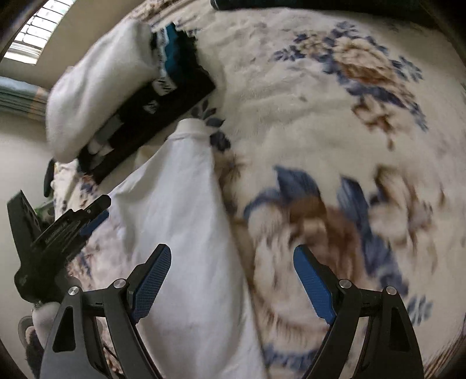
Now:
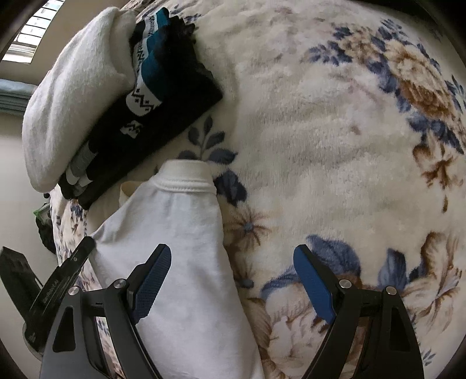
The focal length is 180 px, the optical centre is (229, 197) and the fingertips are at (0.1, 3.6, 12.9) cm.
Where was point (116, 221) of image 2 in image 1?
[138, 173]
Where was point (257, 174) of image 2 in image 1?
[237, 131]
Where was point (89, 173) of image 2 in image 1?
[111, 143]
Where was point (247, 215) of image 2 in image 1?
[231, 158]
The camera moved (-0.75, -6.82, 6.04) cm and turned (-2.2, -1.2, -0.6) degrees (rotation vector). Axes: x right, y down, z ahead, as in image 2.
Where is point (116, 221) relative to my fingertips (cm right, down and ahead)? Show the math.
Same point in image 1: (138, 173)
Lens distortion: too large to triangulate
Depth: about 17.9 cm
Right of the camera: about -13.4 cm
Down from the camera: about 2.8 cm
From the fingertips = (right, down, depth) - fingertips = (-13.4, 2.8, 17.9) - (0.1, 3.6, 12.9) = (-13.5, -0.8, 5.0) cm
Between the fingers? no
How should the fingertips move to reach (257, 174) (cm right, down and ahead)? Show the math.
Same point in image 1: (237, 131)
Lens distortion: too large to triangulate
Depth: about 14.1 cm
Right of the camera = (x - centre x) * depth / focal length = (257 - 229) * 14.1 / 180 = 2.2 cm
Down from the camera = (y - centre y) * depth / focal length = (174 - 197) * 14.1 / 180 = -1.8 cm
From the fingertips = (right, down, depth) - fingertips = (2.2, -1.8, 14.1) - (0.1, 3.6, 12.9) = (2.1, -5.4, 1.2) cm
Between the fingers? no
